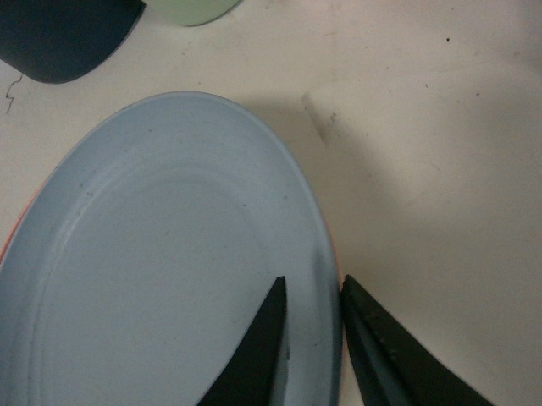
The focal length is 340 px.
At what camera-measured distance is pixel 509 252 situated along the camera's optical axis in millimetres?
139

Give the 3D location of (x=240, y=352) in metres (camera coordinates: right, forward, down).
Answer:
(-0.007, 0.070, 0.030)

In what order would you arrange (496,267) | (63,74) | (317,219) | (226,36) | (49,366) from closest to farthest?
(317,219) < (496,267) < (49,366) < (226,36) < (63,74)

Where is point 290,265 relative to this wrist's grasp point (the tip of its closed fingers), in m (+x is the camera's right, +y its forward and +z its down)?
(-0.001, 0.024, -0.001)

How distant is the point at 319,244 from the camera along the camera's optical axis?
0.108 meters

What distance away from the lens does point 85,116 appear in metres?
0.289

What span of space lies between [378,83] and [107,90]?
0.227 m

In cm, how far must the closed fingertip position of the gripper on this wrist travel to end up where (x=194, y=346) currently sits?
6.8

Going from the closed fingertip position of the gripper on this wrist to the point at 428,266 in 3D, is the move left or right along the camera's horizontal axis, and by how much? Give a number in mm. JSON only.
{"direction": "right", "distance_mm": 62}

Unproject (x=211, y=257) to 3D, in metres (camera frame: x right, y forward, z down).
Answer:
(-0.027, 0.151, 0.023)

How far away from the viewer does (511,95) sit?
0.515 ft

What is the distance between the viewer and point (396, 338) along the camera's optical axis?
0.072 metres

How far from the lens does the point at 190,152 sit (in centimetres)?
17.0

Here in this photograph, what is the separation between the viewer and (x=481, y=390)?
130 mm

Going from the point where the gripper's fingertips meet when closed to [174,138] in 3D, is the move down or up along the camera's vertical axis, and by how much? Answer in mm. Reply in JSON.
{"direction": "up", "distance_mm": 58}

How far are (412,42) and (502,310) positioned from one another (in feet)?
0.477

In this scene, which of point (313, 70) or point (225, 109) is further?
point (313, 70)

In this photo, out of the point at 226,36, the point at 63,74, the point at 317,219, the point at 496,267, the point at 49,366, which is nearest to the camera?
the point at 317,219

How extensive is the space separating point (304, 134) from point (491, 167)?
0.312 ft

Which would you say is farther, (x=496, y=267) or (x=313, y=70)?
(x=313, y=70)

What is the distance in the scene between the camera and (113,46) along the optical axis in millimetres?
297

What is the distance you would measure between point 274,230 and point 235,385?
7.6 centimetres

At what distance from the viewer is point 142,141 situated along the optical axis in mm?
184

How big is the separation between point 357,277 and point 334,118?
9.0cm

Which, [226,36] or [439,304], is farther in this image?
[226,36]

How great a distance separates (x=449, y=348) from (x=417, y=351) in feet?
0.284

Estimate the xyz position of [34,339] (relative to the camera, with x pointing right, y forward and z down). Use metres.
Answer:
(-0.130, 0.184, 0.073)
